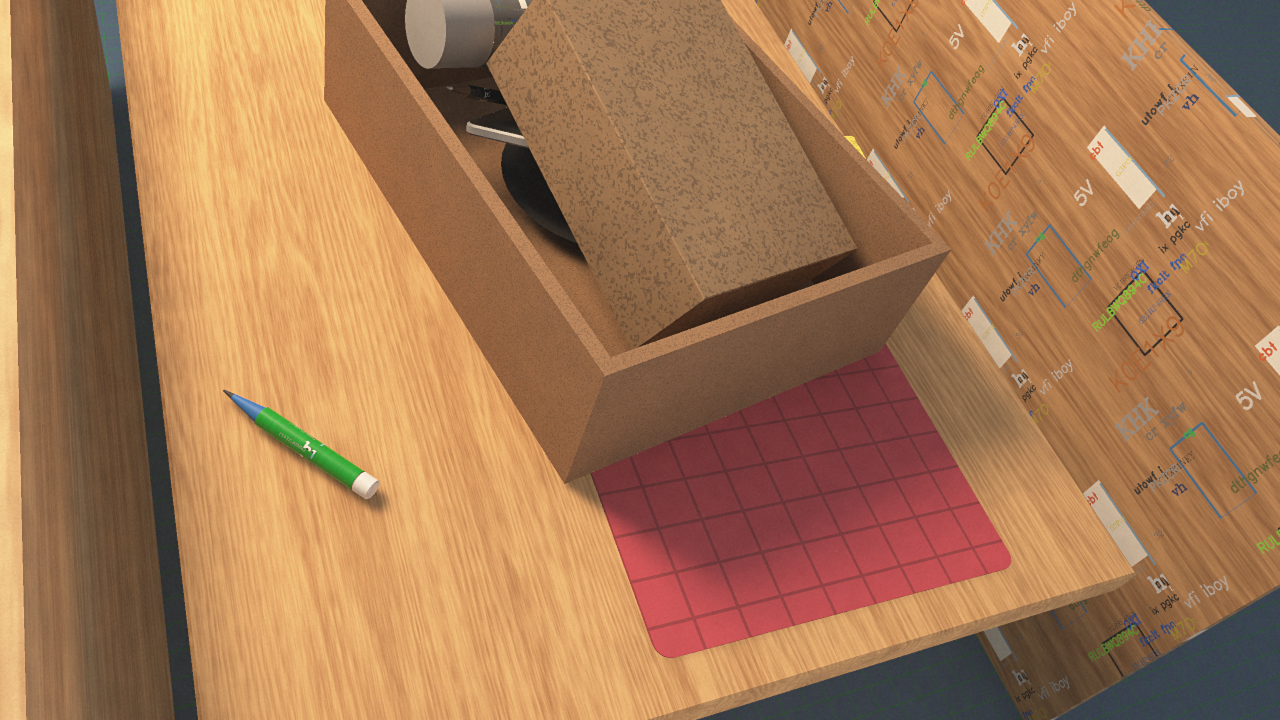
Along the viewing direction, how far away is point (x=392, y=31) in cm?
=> Approx. 79.4 centimetres.
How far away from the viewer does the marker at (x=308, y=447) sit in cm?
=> Approx. 61.1 centimetres.
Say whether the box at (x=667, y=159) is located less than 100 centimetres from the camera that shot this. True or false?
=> True.
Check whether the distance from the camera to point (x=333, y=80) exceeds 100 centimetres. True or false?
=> False.
